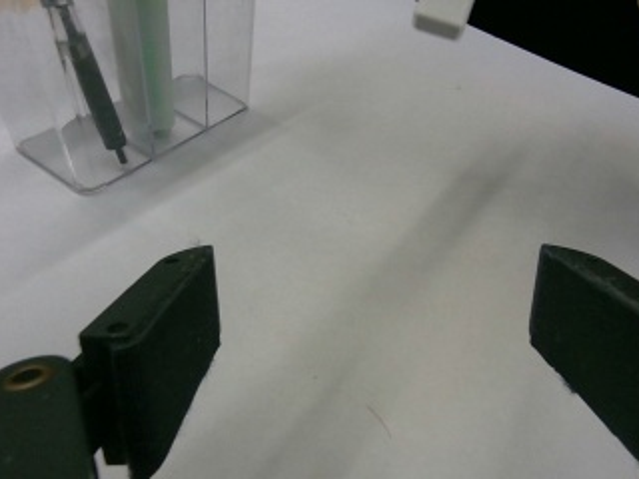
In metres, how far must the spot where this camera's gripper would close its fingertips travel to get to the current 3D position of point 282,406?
0.082

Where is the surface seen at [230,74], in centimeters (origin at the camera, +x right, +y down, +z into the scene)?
(-5.3, -10.0, 26.3)

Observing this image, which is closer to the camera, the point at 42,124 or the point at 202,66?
the point at 42,124

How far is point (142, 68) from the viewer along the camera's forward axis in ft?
0.673

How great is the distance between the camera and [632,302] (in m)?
0.071

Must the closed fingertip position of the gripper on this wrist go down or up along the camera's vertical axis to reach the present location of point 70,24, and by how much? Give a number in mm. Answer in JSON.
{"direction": "up", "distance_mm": 88}

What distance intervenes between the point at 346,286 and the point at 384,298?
19 millimetres

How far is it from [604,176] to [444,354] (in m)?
0.225

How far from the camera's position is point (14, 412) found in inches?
2.18

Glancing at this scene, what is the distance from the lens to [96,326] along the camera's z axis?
6.7 centimetres

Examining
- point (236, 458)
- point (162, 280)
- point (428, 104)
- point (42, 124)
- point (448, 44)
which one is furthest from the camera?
point (448, 44)

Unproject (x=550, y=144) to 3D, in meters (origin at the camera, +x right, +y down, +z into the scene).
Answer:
(0.183, -0.075, 0.333)

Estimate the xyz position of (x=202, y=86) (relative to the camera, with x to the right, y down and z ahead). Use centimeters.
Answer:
(-6.6, -8.6, 24.7)

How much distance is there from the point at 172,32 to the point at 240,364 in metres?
0.157

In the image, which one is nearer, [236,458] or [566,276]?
[566,276]

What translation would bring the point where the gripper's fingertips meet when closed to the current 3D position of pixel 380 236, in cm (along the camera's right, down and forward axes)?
(1.7, -0.8, 12.1)

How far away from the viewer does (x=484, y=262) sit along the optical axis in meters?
0.233

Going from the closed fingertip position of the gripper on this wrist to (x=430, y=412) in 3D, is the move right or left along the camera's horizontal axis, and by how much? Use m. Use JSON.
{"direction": "right", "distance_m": 0.028}

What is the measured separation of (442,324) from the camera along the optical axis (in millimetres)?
200

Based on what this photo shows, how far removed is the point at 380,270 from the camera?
0.217 metres

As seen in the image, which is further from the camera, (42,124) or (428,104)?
(428,104)

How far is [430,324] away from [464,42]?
1.198 feet

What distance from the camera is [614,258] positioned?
0.253m

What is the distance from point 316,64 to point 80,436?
0.352 meters

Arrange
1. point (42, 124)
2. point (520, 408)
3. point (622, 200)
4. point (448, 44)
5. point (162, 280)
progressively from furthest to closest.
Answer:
point (448, 44) > point (622, 200) > point (42, 124) > point (520, 408) > point (162, 280)

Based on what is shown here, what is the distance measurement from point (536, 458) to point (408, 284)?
90mm

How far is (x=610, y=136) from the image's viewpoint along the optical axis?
359mm
